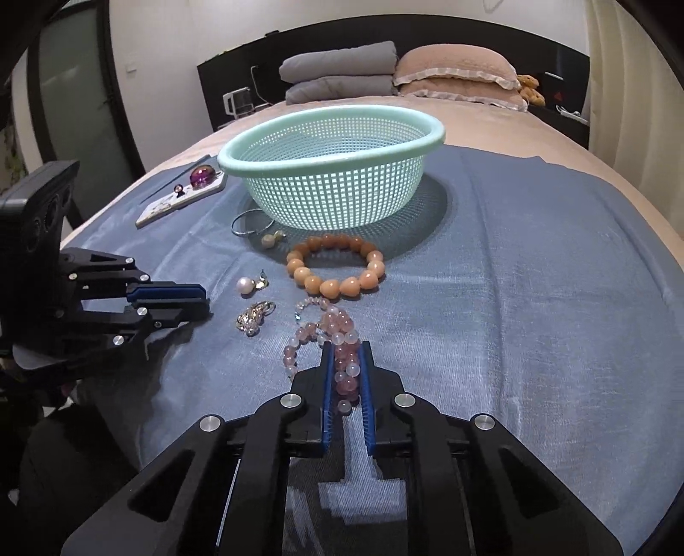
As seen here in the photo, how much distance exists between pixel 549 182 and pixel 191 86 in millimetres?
2481

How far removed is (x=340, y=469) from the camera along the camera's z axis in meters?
0.101

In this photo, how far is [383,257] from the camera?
191 millimetres

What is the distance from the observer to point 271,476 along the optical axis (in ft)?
0.152

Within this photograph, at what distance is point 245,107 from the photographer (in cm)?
145.5

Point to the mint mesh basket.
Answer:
[334,170]

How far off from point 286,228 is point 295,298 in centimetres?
8.9

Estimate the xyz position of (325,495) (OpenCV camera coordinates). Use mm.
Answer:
(-7, 96, 93)

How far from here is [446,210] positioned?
225 millimetres

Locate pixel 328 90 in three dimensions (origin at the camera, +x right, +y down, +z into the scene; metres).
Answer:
(-0.061, -1.028, 1.102)

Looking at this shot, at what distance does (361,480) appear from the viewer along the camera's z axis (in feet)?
0.318

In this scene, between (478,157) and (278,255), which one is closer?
(278,255)

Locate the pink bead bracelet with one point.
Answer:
[338,337]

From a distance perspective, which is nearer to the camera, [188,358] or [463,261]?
[188,358]

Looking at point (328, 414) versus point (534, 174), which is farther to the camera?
point (534, 174)

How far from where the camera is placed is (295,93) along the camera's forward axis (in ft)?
3.767

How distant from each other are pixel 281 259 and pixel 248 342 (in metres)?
0.076

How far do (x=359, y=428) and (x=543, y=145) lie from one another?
0.674 m

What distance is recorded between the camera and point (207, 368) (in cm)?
14.5

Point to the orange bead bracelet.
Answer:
[338,269]
